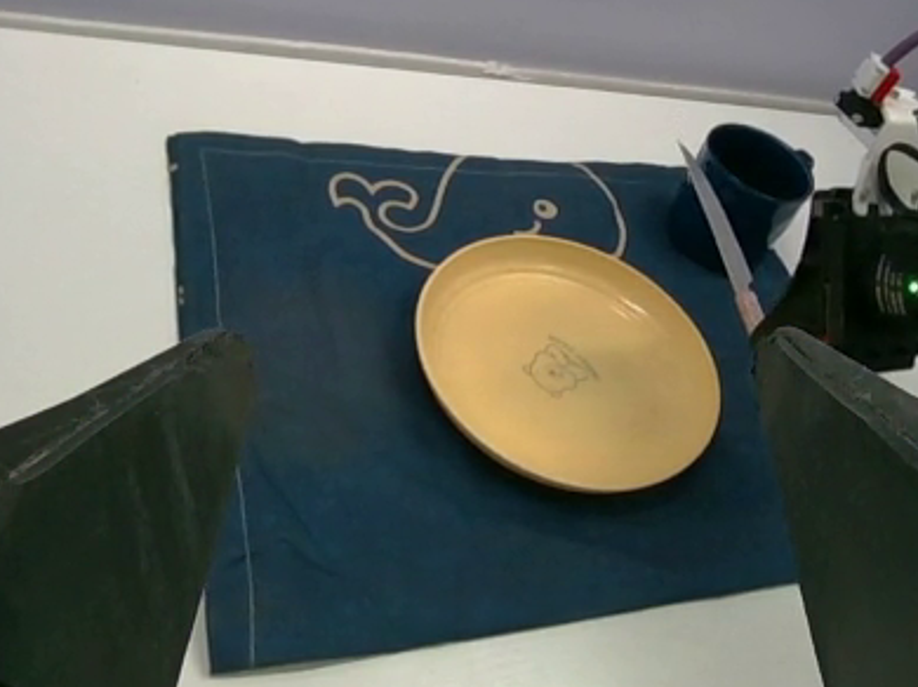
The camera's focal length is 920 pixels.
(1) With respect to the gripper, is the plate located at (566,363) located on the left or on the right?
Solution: Right.
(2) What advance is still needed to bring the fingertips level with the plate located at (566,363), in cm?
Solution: 23 centimeters.
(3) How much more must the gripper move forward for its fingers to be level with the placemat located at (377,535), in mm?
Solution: 96 millimeters.
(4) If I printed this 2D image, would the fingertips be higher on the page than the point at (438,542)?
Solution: Yes.
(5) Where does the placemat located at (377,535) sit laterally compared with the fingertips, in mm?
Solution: Left 75 millimeters.
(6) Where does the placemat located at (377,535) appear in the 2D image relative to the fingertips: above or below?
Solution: Below.
